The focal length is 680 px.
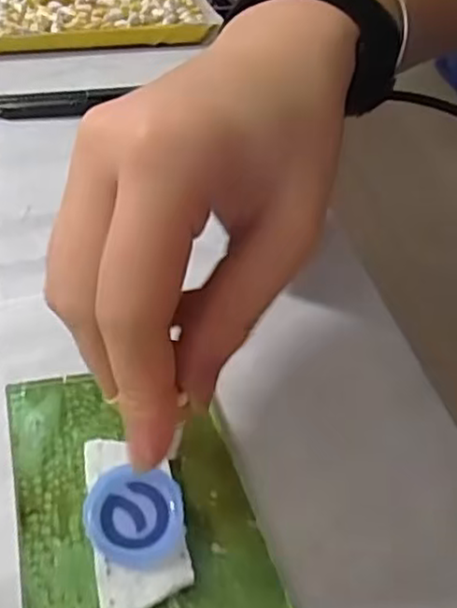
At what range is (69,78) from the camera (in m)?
0.363

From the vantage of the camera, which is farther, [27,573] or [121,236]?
[27,573]

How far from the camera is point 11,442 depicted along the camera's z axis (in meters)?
0.219

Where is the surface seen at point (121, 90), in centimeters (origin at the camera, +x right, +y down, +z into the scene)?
(-5.8, -11.5, 34.8)

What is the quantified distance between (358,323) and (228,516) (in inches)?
3.71

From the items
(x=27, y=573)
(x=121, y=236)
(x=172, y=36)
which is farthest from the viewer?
(x=172, y=36)

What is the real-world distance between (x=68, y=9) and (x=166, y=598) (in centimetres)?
34.7

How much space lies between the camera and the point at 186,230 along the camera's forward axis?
0.159m

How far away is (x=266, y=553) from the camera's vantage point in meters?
0.206

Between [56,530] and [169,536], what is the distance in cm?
3.2

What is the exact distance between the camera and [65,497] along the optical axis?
20.8 cm

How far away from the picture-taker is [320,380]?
0.252 metres

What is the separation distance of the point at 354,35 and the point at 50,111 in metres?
0.186

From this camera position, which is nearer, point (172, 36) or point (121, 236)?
point (121, 236)

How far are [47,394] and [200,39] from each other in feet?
0.874

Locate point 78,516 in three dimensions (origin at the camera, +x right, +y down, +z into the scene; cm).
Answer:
(-4.3, 5.8, 20.4)

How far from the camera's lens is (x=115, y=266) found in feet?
0.517

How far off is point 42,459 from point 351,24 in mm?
167

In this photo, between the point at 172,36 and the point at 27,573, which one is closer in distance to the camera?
the point at 27,573

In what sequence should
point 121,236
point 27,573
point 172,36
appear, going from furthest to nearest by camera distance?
point 172,36 → point 27,573 → point 121,236

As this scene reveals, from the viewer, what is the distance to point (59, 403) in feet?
0.744

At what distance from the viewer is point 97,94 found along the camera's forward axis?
34.4 centimetres

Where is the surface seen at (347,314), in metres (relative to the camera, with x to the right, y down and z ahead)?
(0.046, 0.002, 0.273)
